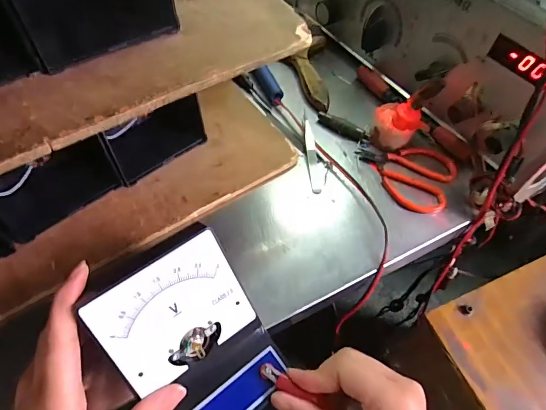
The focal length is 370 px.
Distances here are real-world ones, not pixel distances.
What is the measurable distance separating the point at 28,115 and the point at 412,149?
0.368m

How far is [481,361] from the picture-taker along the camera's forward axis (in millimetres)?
414

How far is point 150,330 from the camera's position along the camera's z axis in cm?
24.5

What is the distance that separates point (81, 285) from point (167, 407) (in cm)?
9.8

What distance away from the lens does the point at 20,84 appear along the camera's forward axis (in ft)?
0.808

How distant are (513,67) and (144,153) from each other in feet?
1.328

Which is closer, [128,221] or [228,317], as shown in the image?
[228,317]

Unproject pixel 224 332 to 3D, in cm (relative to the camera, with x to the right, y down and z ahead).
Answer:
(-3.5, 9.2, 27.1)

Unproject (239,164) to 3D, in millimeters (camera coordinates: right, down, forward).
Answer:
(-35, -43, 394)

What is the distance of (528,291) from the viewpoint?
459 mm

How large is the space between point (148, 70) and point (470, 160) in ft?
1.138

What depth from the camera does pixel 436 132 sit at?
1.437 ft

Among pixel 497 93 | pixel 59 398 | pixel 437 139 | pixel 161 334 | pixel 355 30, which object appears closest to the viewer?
pixel 59 398

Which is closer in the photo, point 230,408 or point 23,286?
point 230,408

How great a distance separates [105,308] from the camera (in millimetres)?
230

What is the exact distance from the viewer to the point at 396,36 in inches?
17.79

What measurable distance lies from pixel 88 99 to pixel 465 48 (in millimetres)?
362

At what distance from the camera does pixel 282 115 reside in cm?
45.7

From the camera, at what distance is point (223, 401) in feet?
0.877

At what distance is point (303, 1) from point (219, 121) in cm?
27.1

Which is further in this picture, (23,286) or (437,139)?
(437,139)

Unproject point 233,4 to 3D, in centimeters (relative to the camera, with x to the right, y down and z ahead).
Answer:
(-3.3, -16.9, 31.5)

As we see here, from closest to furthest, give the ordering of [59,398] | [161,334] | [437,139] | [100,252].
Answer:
[59,398], [161,334], [100,252], [437,139]
